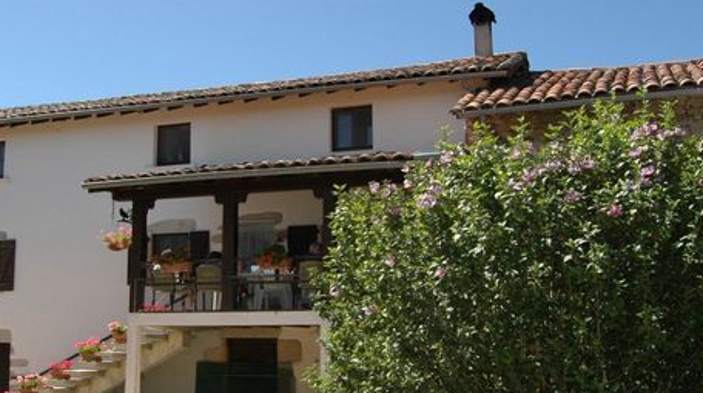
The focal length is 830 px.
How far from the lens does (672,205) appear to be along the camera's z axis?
16.2 feet

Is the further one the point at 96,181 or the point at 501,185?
the point at 96,181

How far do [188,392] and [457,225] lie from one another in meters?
12.4

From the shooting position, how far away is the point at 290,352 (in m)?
15.7

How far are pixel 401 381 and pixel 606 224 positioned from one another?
1611 mm

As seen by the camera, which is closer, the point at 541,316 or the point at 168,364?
the point at 541,316

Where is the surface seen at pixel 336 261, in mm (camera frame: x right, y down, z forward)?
(-115, 499, 6369)

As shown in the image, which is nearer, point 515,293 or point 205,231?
point 515,293

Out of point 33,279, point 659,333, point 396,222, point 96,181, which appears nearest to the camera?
point 659,333

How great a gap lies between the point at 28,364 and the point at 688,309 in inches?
608

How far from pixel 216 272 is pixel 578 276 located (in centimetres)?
1035

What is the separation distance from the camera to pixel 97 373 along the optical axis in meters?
15.0

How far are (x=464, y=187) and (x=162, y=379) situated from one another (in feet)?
41.3

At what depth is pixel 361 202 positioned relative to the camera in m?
6.38

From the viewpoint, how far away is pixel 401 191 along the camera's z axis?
6172 millimetres

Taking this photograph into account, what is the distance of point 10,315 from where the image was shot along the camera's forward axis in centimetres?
1749

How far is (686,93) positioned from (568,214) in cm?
853

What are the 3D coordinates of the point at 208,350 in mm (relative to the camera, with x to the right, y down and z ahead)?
(-2852, 3084, 16297)

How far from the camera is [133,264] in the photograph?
14314mm

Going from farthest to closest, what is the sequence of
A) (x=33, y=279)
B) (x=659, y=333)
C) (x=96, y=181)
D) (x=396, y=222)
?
(x=33, y=279)
(x=96, y=181)
(x=396, y=222)
(x=659, y=333)

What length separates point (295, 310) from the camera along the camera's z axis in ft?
44.8

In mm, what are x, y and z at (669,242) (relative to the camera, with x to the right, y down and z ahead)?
(1836, 273, 4964)

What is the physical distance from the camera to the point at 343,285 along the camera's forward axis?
616 cm
